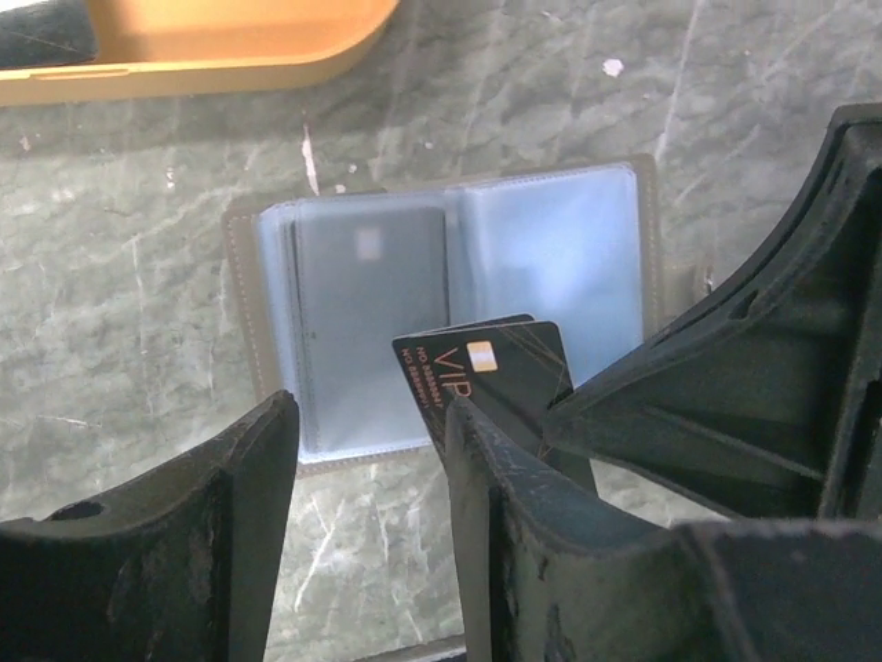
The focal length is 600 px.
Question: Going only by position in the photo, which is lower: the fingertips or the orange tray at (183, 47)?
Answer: The fingertips

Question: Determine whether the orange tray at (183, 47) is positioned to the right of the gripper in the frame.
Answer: Nope

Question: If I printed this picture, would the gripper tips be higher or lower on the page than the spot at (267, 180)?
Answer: Lower

